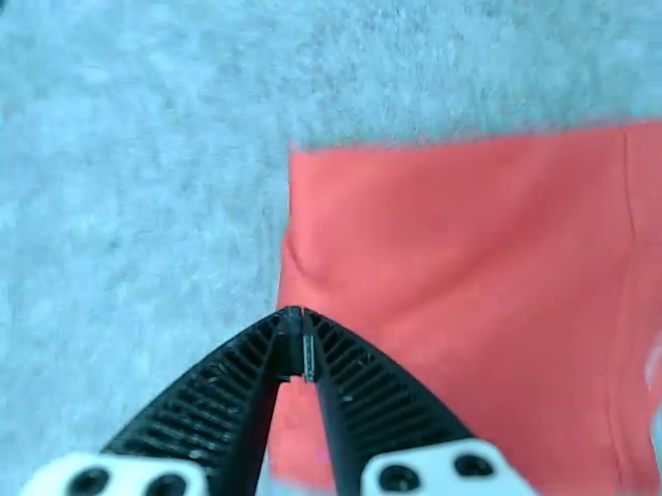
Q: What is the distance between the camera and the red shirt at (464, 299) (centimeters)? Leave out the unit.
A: 19.2
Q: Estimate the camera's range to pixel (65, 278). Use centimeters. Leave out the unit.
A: 19.4
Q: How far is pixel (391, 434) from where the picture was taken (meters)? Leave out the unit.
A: 0.085
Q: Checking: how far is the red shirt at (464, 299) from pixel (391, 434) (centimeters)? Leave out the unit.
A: 11.7
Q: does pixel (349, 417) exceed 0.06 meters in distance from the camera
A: Yes.
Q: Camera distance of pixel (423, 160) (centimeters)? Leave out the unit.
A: 18.7
